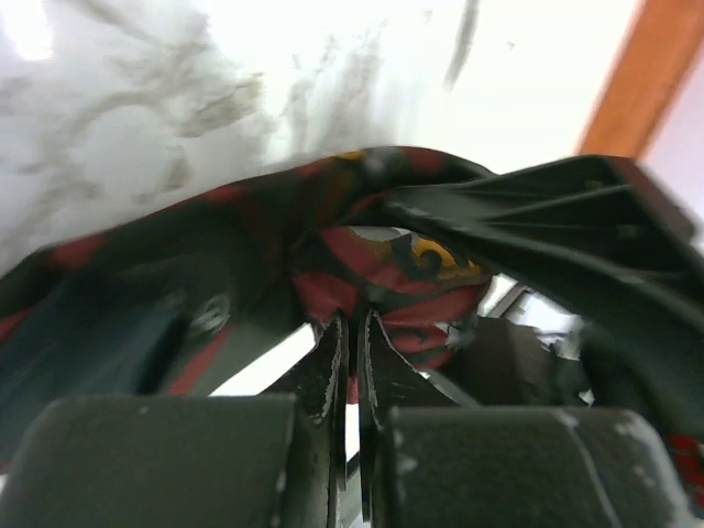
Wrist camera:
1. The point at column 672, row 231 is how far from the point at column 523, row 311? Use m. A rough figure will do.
approximately 0.56 m
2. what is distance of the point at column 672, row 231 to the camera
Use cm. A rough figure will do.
approximately 11 cm
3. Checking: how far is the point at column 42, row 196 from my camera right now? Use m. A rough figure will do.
approximately 0.08 m
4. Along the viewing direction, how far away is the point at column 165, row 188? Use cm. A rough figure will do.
approximately 10 cm
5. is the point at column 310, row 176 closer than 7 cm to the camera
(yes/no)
no
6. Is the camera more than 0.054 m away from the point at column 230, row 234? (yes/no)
yes
